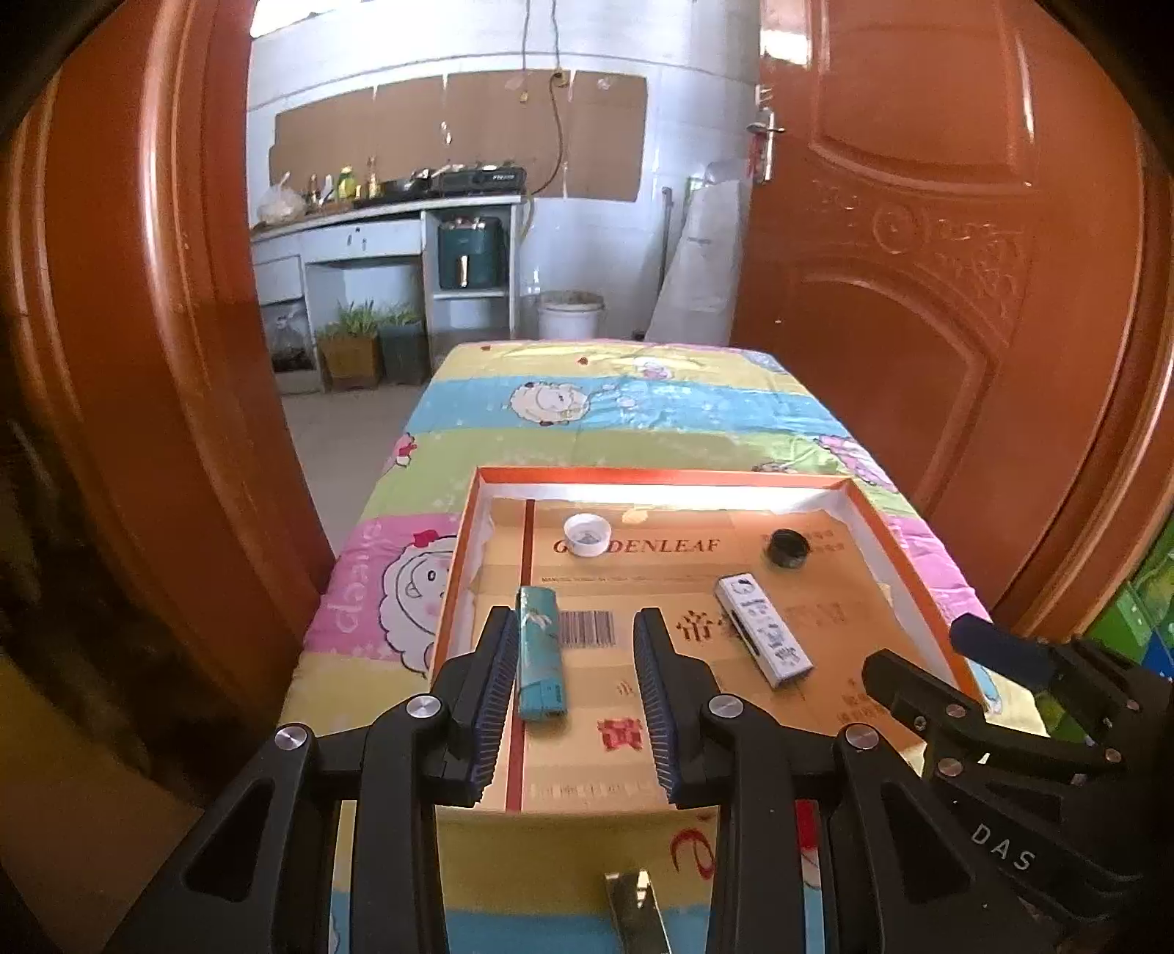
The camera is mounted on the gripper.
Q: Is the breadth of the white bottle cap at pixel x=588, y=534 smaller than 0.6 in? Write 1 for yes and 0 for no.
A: 0
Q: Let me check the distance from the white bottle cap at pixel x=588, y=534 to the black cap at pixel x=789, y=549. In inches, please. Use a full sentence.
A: Measured point to point, the white bottle cap at pixel x=588, y=534 and the black cap at pixel x=789, y=549 are 5.5 in apart.
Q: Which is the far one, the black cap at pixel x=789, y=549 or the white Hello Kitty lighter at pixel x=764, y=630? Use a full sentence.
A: Of the black cap at pixel x=789, y=549 and the white Hello Kitty lighter at pixel x=764, y=630, the more distant from the viewpoint is the black cap.
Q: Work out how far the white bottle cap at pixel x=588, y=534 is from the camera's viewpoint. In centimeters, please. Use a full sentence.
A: The estimated depth of the white bottle cap at pixel x=588, y=534 from the camera is 29.6 cm.
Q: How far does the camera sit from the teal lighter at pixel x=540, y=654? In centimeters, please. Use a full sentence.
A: The teal lighter at pixel x=540, y=654 appears at a camera distance of 21.5 cm.
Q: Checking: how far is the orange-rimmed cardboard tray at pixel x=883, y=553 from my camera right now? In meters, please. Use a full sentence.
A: The camera is separated from the orange-rimmed cardboard tray at pixel x=883, y=553 by 0.279 m.
